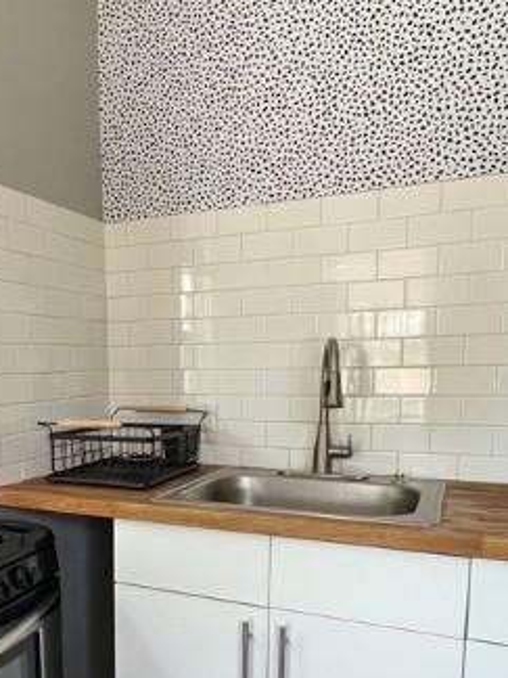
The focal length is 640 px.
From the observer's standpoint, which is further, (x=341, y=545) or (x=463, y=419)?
(x=463, y=419)

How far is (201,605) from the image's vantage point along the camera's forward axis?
1338mm

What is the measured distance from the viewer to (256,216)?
1.99 meters

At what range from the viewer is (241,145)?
2.01 metres

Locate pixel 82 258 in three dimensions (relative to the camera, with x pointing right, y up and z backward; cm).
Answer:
(-53, 23, -198)

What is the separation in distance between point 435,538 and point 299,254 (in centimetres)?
97

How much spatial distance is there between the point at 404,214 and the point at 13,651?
1448mm

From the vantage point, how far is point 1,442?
1.53m

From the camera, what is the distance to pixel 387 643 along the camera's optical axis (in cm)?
123

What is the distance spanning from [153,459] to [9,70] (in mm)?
1079

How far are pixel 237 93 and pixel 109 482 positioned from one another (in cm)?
117

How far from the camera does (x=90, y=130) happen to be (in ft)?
6.86

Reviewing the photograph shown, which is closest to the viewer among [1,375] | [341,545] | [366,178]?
[341,545]

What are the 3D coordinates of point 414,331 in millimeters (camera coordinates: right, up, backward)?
(407, -7, -1837)

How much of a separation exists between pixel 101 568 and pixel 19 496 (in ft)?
1.80

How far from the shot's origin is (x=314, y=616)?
50.0 inches

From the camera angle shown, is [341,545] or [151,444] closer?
[341,545]

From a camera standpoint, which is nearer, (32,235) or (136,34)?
(32,235)

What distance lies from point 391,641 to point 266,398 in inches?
33.6

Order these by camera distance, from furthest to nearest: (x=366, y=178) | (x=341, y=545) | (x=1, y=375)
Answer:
(x=366, y=178) > (x=1, y=375) > (x=341, y=545)

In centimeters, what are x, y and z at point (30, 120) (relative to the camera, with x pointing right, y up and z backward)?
(-61, 56, -178)

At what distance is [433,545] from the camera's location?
1.20 m

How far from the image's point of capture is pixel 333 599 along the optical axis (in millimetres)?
1263
